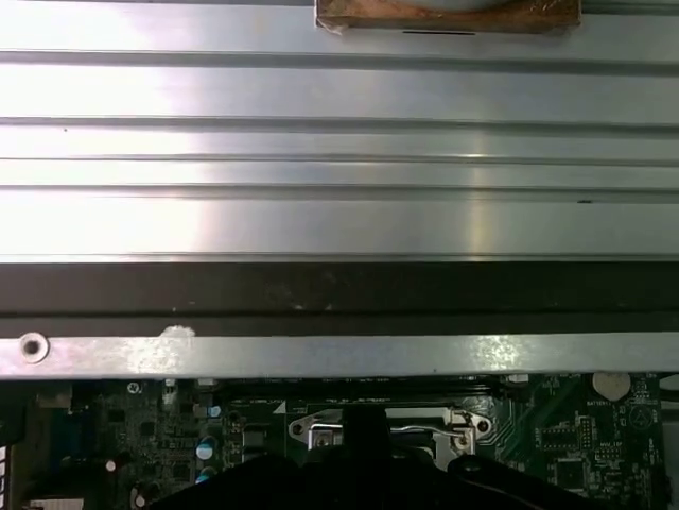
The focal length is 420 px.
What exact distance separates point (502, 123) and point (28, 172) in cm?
27.7

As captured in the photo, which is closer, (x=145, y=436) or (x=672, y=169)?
(x=145, y=436)

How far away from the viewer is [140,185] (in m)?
0.240

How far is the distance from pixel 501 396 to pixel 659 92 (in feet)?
0.685

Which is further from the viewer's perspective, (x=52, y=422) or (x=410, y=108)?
(x=410, y=108)

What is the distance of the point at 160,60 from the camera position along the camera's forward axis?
246 millimetres

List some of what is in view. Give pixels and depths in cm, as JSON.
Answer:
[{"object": "slatted metal table", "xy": [340, 139], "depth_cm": 24.7}]

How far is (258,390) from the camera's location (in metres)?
0.211

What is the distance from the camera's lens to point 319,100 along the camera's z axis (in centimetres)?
24.7

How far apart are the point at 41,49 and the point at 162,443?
0.766 ft

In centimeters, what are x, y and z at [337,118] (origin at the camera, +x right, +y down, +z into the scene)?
(0.0, -8.3, 24.7)

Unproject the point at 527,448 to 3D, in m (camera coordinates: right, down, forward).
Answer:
(0.098, 0.097, 0.214)

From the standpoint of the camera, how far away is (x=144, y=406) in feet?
0.686

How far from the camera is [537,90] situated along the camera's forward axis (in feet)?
0.828

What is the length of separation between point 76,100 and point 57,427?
0.179 metres

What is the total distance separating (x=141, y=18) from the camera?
0.805 ft

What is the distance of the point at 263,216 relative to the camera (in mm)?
240

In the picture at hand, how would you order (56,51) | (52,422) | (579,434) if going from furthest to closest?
1. (56,51)
2. (579,434)
3. (52,422)
